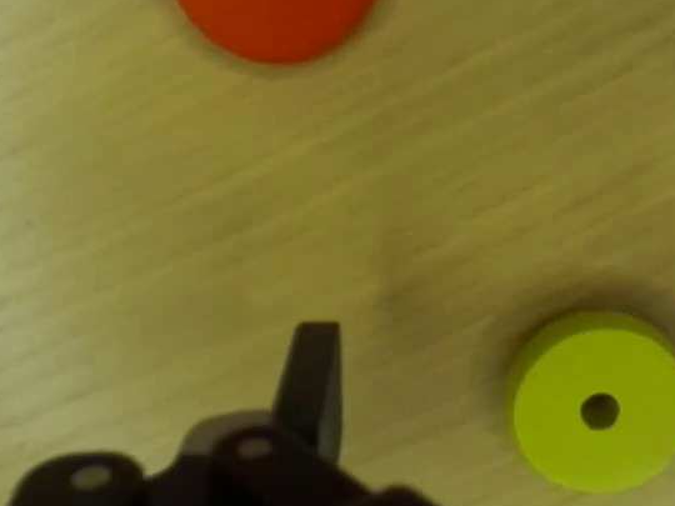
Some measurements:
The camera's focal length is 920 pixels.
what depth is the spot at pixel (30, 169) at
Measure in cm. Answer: roughly 17.9 cm
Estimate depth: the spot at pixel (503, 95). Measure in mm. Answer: roughly 168 mm
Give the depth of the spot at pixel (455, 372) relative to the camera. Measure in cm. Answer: roughly 18.6 cm
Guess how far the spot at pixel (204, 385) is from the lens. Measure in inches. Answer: roughly 7.5 in
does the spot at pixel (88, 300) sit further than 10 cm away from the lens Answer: yep
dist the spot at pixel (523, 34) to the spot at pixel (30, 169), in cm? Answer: roughly 9.6 cm
